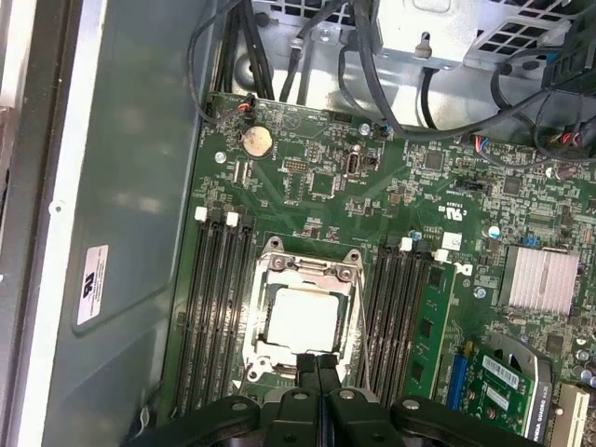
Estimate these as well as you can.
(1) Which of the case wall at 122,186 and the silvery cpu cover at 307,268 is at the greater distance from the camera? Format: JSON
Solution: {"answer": "silvery cpu cover"}
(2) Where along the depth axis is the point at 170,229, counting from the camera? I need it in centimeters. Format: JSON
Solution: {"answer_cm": 23.2}
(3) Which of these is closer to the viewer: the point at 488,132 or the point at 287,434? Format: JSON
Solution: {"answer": "point at 287,434"}
